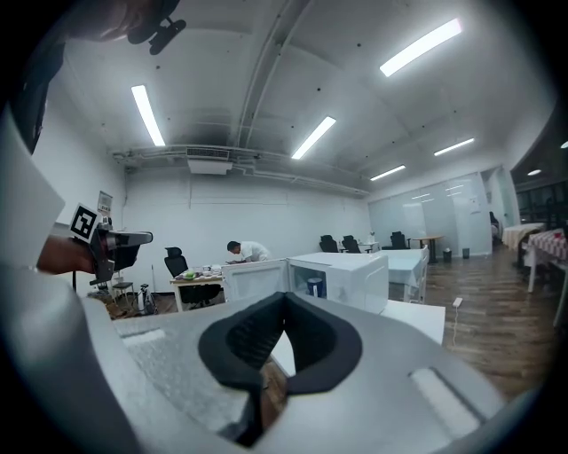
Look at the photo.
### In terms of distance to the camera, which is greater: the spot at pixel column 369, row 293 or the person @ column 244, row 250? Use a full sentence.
Ranking the spot at pixel column 369, row 293 and the person @ column 244, row 250 by depth, the farther comes out as the person @ column 244, row 250.

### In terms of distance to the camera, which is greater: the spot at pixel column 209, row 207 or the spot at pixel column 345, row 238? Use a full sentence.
Ranking the spot at pixel column 209, row 207 and the spot at pixel column 345, row 238 by depth, the farther comes out as the spot at pixel column 345, row 238.

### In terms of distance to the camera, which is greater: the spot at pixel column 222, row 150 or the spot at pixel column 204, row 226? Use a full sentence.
Ranking the spot at pixel column 222, row 150 and the spot at pixel column 204, row 226 by depth, the farther comes out as the spot at pixel column 204, row 226.

